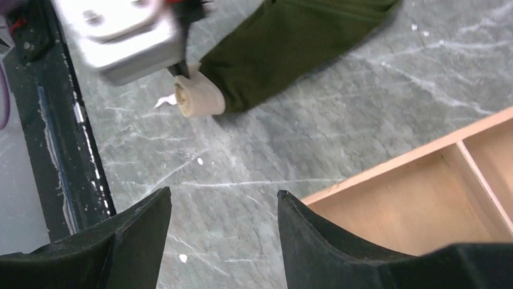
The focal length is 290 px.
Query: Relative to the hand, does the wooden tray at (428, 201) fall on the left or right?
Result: right
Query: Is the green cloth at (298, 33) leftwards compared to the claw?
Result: No.
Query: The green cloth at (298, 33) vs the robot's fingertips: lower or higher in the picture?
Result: Higher.
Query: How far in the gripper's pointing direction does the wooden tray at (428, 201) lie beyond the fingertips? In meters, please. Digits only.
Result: 0.039
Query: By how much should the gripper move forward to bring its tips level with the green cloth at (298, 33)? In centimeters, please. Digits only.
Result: 16.8
